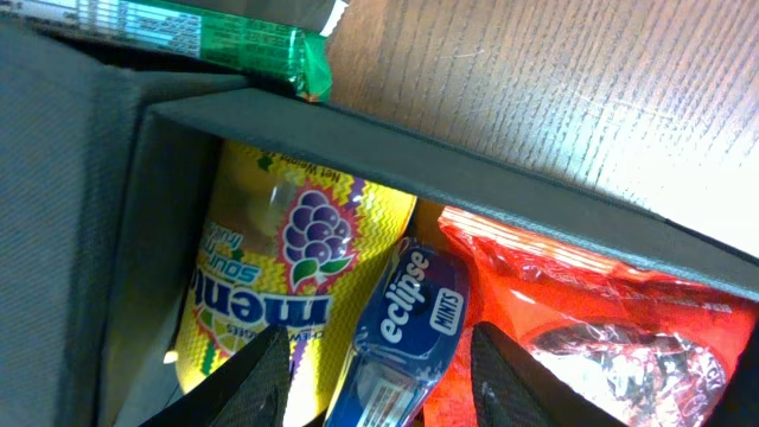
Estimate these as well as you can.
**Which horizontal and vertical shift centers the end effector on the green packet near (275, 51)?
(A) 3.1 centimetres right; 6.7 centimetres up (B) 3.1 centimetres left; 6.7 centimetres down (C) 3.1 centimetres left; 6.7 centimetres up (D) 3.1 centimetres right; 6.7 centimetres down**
C

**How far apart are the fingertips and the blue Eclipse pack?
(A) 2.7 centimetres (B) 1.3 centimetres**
B

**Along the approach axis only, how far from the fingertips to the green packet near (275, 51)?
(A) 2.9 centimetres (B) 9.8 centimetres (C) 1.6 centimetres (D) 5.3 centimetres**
D

